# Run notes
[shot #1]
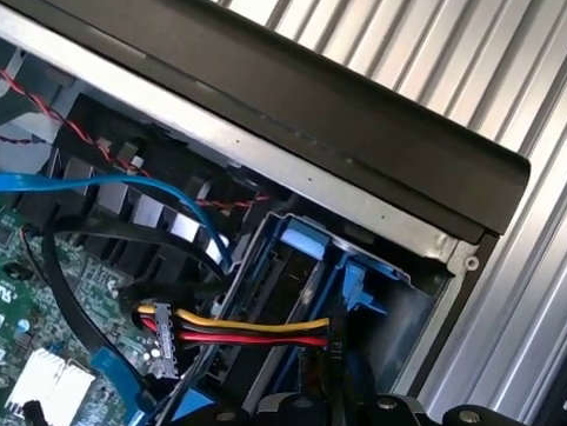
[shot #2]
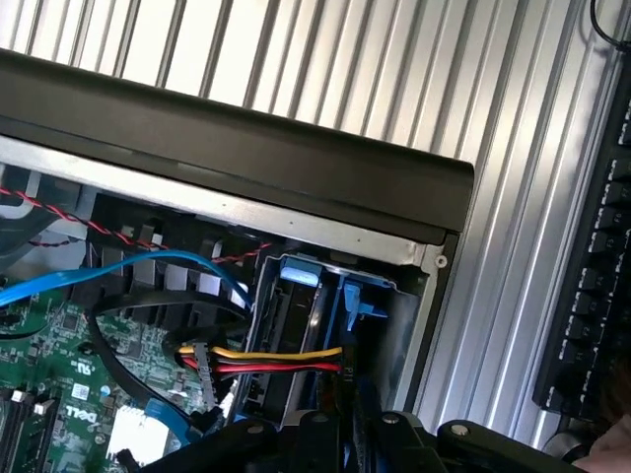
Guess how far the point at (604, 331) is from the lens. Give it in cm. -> 28.3 cm.
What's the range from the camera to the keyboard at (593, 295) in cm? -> 28.8 cm.
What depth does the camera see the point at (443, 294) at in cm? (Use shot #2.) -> 15.4 cm.
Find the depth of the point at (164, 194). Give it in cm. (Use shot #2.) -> 15.9 cm.
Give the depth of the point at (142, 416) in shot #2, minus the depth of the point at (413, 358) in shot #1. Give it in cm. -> 14.7 cm.
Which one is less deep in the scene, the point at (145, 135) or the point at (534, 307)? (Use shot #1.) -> The point at (145, 135).
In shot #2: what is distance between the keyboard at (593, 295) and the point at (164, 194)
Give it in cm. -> 30.5 cm.
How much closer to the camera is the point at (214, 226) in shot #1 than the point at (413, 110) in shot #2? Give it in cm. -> 10.3 cm.
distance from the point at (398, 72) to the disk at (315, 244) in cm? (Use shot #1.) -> 20.6 cm.
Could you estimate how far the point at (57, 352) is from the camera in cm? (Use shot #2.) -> 31.7 cm.
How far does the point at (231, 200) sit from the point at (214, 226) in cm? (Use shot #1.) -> 1.6 cm.
